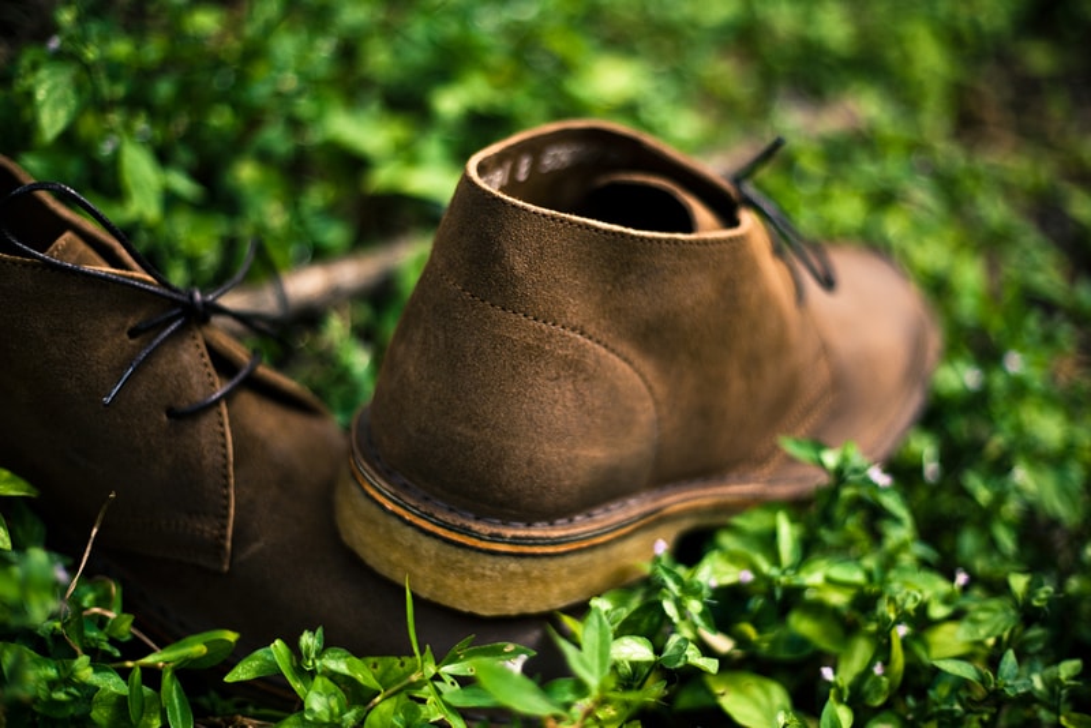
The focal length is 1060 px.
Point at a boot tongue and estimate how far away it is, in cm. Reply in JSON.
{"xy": [648, 205], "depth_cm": 39.4}
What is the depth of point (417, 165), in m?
0.545
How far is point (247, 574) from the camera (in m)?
0.352
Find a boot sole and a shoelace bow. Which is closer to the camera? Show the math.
Boot sole: pixel (527, 548), depth ≈ 34.7 cm
Shoelace bow: pixel (784, 225), depth ≈ 42.4 cm
Compare the depths: 34.7 < 42.4
Answer: boot sole
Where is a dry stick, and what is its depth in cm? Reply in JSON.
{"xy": [321, 284], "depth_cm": 50.0}
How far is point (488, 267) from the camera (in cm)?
32.7
